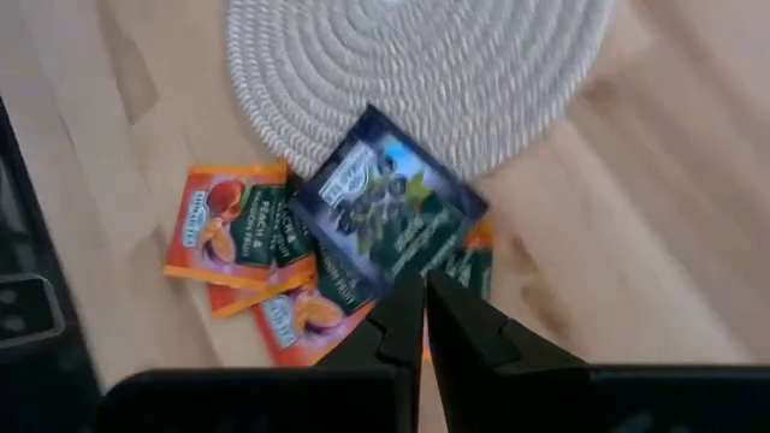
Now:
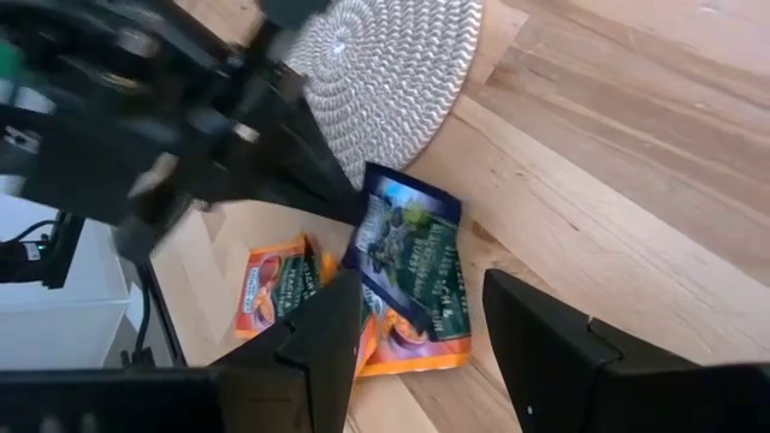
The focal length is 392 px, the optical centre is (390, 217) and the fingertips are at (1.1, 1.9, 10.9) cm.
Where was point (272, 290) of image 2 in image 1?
[232, 224]
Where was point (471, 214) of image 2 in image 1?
[515, 230]
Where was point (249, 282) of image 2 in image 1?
[192, 208]
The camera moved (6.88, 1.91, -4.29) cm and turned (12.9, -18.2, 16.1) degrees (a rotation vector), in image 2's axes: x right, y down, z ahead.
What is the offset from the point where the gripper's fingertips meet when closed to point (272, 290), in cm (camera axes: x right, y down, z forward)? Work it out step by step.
Match in image 1: (232, 224)
Lens distortion: small
With the camera's turn undone = (232, 224) rotated by (-12.9, 18.2, -16.1) degrees = (380, 336)
Parallax in x = 380 - 272 = 108 px
Pixels from centre = 380 - 390 = -10 px
Depth = (focal length * move right - pixels from centre * move ahead) / parallax = (392 * 6.88 - (-10) * (-4.29)) / 108 = (2696.96 - 42.9) / 108 = 2654.06 / 108 = 24.6 cm
Right of the camera = (x - centre x) * depth / focal length = (272 - 390) * 24.6 / 392 = -7.4 cm
Down from the camera = (y - centre y) * depth / focal length = (290 - 217) * 24.6 / 392 = 4.6 cm
From the fingertips = (right, down, depth) - fingertips = (-7.4, 4.6, 24.6) - (1.1, 1.9, 10.9) = (-8.5, 2.7, 13.7) cm
Would closing now pinch that exact spot? no
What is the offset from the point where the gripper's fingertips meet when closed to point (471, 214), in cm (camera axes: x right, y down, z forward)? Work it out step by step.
Match in image 1: (515, 230)
Lens distortion: small
With the camera's turn undone = (515, 230) rotated by (-12.9, 18.2, -16.1) degrees = (690, 267)
Parallax in x = 690 - 471 = 219 px
Pixels from centre = 690 - 390 = 300 px
Depth = (focal length * move right - pixels from centre * move ahead) / parallax = (392 * 6.88 - 300 * (-4.29)) / 219 = (2696.96 - (-1287)) / 219 = 3983.96 / 219 = 18.2 cm
Right of the camera = (x - centre x) * depth / focal length = (471 - 390) * 18.2 / 392 = 3.8 cm
Down from the camera = (y - centre y) * depth / focal length = (214 - 217) * 18.2 / 392 = -0.1 cm
From the fingertips = (right, down, depth) - fingertips = (3.8, -0.1, 18.2) - (1.1, 1.9, 10.9) = (2.7, -2.0, 7.3) cm
Would closing now pinch that exact spot? no
